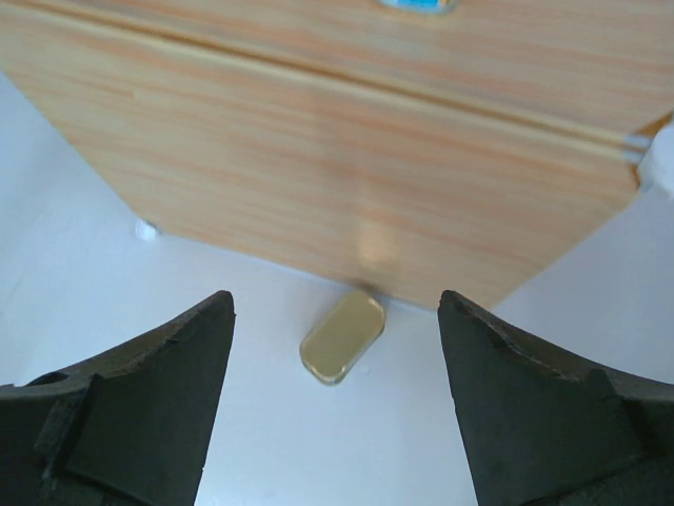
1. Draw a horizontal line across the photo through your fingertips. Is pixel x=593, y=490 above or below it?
Below.
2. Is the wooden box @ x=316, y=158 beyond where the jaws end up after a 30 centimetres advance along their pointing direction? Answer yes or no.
No.
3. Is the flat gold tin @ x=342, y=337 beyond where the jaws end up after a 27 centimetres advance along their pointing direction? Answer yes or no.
No.
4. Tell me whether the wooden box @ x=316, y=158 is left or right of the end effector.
Left.
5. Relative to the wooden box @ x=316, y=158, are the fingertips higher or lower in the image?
Lower.
